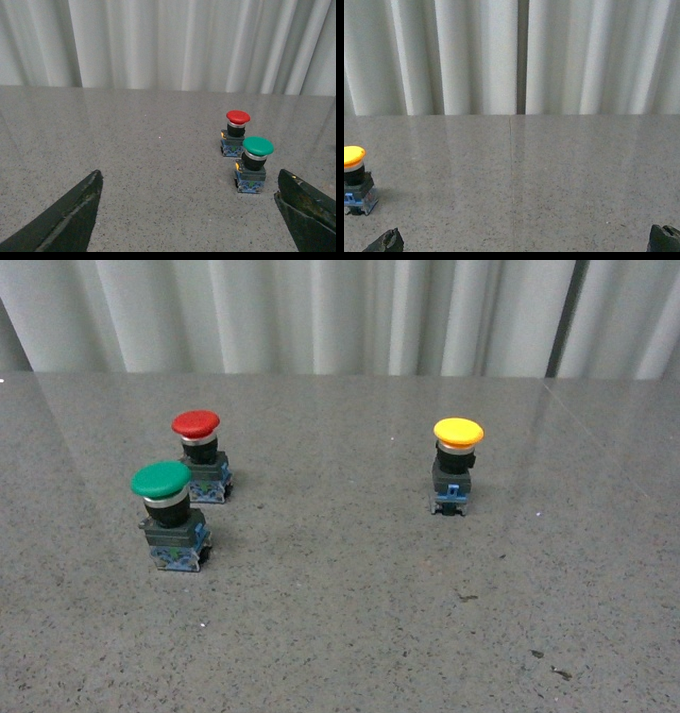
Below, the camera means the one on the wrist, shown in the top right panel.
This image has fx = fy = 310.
The lateral correction needed for the yellow button at (x=353, y=180) is to the left.
Projected onto the approach axis, the distance from the fingertips to the yellow button at (x=353, y=180) comes to 0.213m.
